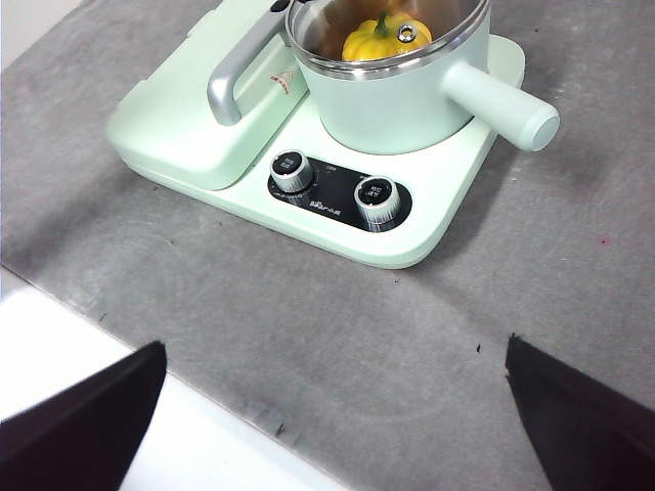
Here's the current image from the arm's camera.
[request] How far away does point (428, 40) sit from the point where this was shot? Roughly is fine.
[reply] 39 cm
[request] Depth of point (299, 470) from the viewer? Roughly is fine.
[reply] 33 cm
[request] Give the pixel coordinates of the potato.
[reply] Not in frame
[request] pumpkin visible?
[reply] Yes
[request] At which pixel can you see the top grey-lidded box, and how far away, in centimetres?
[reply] Can't see any top grey-lidded box
